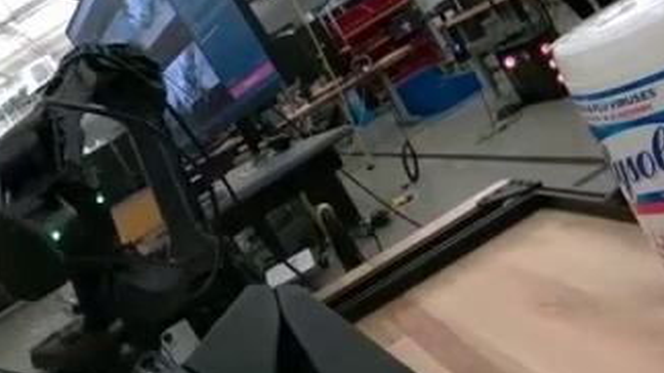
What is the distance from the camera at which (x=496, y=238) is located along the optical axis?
820 mm

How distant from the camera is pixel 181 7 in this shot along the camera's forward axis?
1183 millimetres

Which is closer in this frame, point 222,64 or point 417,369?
point 417,369

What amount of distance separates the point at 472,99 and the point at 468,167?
144.1 centimetres

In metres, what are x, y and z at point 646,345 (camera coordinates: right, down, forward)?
(0.209, 0.108, 0.491)

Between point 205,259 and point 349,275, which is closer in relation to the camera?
point 205,259

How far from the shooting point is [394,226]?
398.4 centimetres

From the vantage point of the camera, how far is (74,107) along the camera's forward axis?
0.581 meters

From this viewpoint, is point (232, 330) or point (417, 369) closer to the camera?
point (232, 330)

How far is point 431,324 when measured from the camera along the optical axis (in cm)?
68.5

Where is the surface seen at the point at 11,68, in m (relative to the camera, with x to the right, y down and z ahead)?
(-2.382, -0.886, 4.631)

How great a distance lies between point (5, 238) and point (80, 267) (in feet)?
0.249

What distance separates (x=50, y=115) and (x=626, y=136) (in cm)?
42.9

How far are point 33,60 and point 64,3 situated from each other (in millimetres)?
500

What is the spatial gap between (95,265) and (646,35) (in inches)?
17.00

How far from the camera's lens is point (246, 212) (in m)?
1.354

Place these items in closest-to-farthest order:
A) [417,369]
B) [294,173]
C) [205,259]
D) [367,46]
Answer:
[417,369] → [205,259] → [294,173] → [367,46]

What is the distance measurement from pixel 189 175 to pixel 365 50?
17.788 feet

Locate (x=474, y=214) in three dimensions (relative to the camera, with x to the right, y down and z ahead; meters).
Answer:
(0.173, 0.035, 0.875)

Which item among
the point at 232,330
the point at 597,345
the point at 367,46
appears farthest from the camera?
the point at 367,46

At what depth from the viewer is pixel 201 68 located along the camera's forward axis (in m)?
1.225

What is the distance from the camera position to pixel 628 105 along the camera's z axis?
39.0 cm

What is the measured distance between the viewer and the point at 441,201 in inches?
179.06
